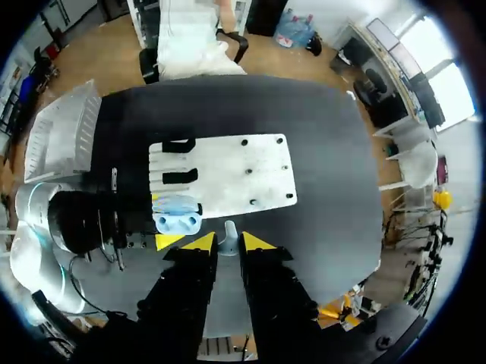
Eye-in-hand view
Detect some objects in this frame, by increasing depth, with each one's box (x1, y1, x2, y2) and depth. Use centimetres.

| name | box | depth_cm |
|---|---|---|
| light blue plastic part | [153, 196, 202, 235] | 16.0 |
| black plastic part | [163, 168, 198, 184] | 28.0 |
| black plastic part | [163, 138, 196, 153] | 28.4 |
| white pegboard | [149, 134, 297, 218] | 31.8 |
| black plastic part | [139, 49, 159, 84] | 52.2 |
| black plastic part | [216, 29, 249, 64] | 64.7 |

